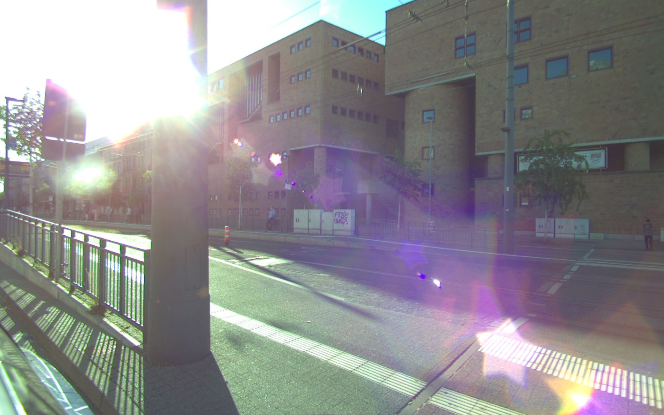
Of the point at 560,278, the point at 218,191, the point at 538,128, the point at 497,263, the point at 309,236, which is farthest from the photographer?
the point at 218,191

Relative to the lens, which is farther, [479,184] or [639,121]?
[479,184]

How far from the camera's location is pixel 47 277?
6.30 m

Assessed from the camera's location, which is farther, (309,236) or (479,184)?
(479,184)

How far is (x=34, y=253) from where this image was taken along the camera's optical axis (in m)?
7.29

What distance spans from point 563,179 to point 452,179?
11524 mm

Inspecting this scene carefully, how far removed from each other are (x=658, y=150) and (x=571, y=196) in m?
12.1

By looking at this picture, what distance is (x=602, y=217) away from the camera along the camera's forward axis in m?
23.7

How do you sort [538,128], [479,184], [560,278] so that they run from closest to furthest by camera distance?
[560,278]
[538,128]
[479,184]

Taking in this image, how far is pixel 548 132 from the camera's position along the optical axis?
21.3m

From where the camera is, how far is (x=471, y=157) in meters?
33.3

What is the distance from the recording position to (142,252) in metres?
9.42

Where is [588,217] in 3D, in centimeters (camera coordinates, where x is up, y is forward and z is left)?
(-74, 2417, -1835)

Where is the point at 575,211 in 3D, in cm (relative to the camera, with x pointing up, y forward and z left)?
(-38, 2465, -1776)

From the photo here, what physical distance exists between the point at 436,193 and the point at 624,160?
586 inches

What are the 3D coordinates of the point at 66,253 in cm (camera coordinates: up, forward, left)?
(-74, 556, 419)

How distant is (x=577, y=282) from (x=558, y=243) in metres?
14.8

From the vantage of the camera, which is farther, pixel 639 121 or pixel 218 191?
pixel 218 191

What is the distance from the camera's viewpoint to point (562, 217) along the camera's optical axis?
82.3 ft

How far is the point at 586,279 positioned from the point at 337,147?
100 ft

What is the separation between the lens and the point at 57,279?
5.87 metres

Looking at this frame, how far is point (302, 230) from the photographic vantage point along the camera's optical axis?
781 inches

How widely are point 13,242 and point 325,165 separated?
95.7ft
